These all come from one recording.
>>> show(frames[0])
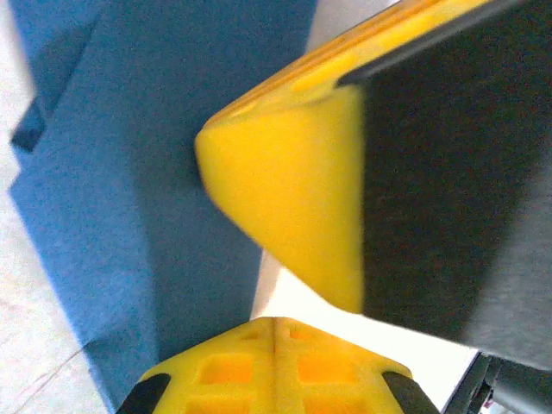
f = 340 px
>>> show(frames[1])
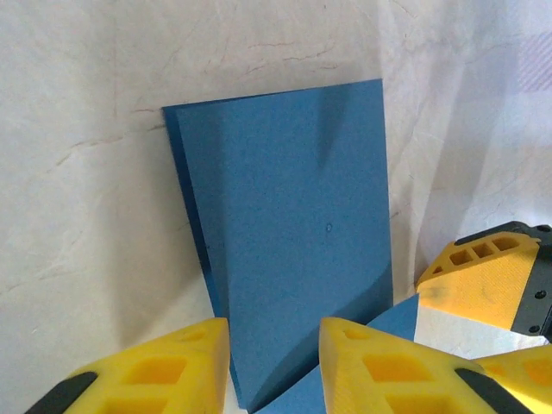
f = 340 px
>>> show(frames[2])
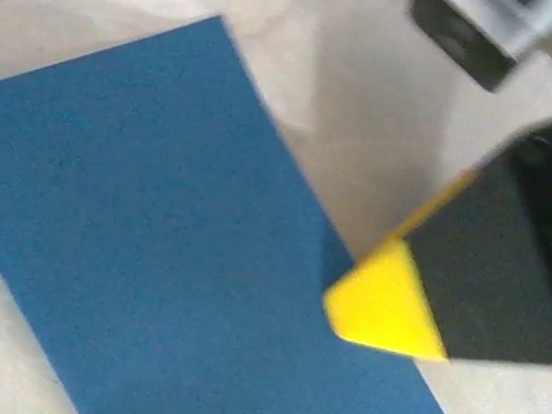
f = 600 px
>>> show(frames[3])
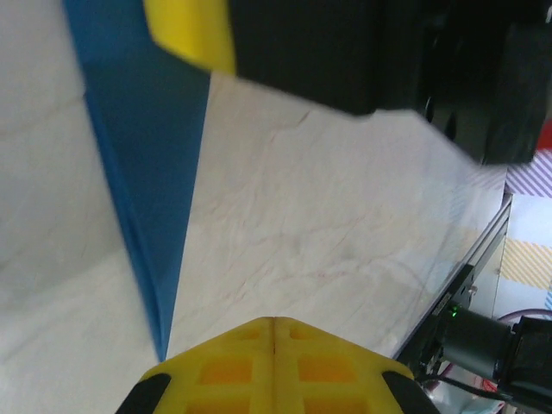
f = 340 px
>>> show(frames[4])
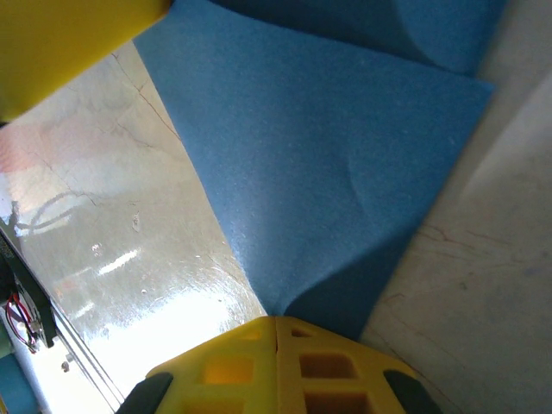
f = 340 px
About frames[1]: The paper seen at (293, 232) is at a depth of eleven centimetres.
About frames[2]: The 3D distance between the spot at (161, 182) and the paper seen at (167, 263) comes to two centimetres.
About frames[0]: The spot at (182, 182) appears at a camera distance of seven centimetres.
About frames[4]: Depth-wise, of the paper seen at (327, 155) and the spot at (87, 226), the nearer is the paper seen at (327, 155).
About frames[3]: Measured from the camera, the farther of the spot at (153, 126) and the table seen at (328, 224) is the table seen at (328, 224).
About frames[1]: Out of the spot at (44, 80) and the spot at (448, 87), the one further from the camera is the spot at (448, 87).
